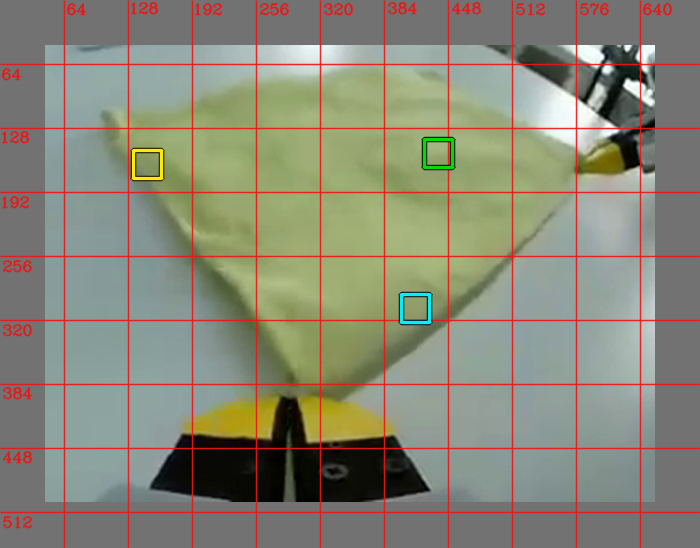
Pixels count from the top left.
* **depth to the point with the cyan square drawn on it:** 171 mm.
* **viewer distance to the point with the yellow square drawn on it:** 183 mm.
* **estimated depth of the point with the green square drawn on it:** 271 mm.
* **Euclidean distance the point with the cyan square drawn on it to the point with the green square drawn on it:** 146 mm.
